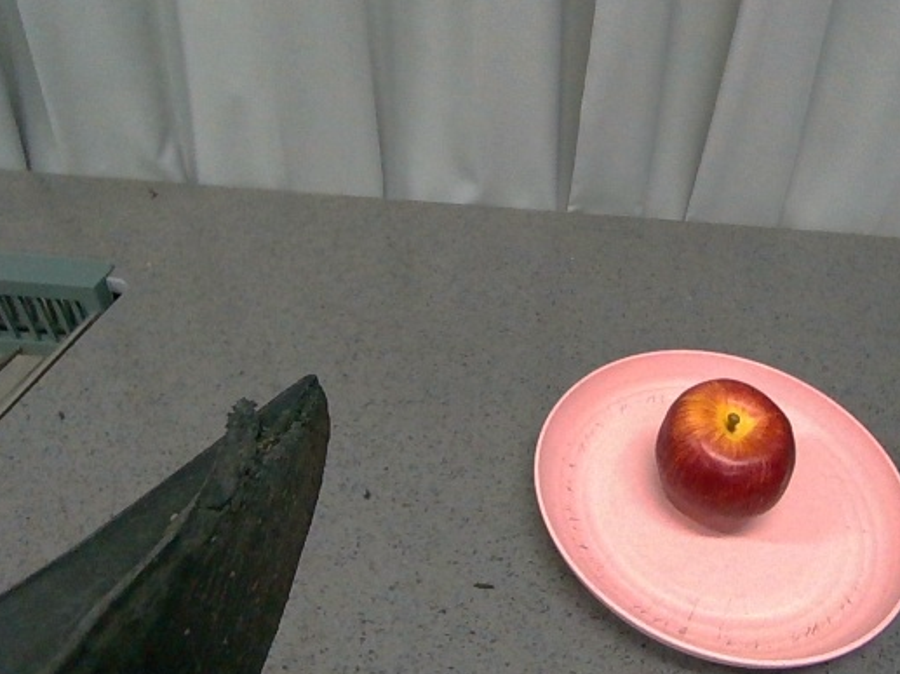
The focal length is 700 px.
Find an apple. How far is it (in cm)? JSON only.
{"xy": [725, 438], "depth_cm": 38.4}
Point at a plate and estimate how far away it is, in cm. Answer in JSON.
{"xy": [794, 591], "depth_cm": 38.2}
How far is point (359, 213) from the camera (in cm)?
72.5
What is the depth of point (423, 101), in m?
0.706
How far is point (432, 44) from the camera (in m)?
0.669
